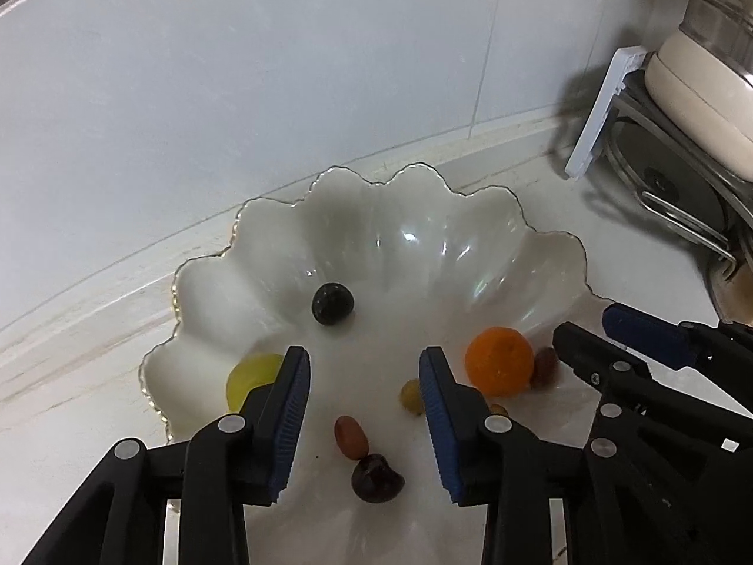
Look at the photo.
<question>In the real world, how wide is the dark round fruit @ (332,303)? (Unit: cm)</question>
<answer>3.0 centimetres</answer>
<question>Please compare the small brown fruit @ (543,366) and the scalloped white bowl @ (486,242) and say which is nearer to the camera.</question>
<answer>the small brown fruit</answer>
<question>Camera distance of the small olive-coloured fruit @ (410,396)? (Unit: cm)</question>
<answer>21.0 centimetres</answer>
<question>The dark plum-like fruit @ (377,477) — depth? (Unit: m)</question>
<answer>0.172 metres</answer>
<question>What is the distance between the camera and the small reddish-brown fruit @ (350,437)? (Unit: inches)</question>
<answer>7.5 inches</answer>
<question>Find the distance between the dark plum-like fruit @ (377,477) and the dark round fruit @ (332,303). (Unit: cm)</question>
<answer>11.4 centimetres</answer>
